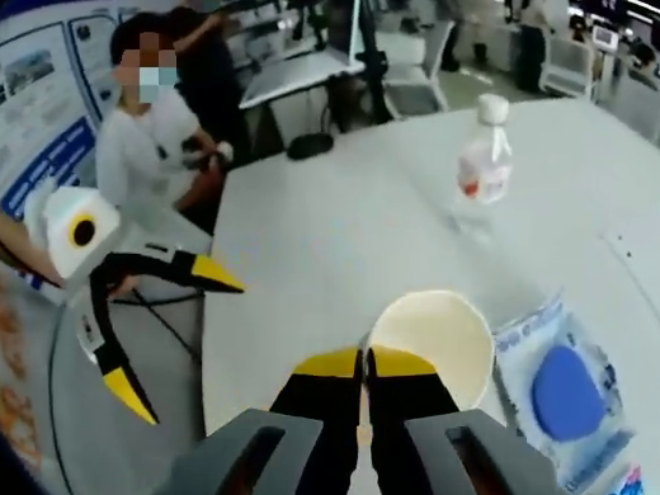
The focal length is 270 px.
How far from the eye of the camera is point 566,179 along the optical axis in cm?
32.1

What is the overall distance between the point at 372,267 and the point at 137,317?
0.313 m

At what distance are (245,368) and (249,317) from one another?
0.065 m

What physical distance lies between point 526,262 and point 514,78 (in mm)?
3940

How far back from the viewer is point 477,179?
0.791 feet

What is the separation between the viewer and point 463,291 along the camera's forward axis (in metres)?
0.267

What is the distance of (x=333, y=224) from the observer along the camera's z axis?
0.380 m

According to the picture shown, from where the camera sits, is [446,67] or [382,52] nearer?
[382,52]

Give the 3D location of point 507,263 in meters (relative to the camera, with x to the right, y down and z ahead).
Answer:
(0.209, 0.023, 0.270)

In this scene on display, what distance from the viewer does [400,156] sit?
454 mm

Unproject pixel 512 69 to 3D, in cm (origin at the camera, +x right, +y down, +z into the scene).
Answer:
(247.2, -244.3, 245.8)

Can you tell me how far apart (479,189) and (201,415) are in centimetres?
40.7

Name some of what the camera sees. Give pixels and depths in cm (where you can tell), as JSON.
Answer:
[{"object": "clear water bottle", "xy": [485, 164]}, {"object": "person", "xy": [160, 119]}, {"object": "cup", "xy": [443, 338], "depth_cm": 12.4}]

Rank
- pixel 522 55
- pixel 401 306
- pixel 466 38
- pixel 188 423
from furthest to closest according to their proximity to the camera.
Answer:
pixel 466 38, pixel 522 55, pixel 188 423, pixel 401 306

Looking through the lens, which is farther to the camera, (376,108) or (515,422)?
(376,108)

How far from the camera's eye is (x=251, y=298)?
32.7cm

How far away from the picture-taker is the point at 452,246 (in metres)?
0.306

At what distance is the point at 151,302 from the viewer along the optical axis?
29.4cm
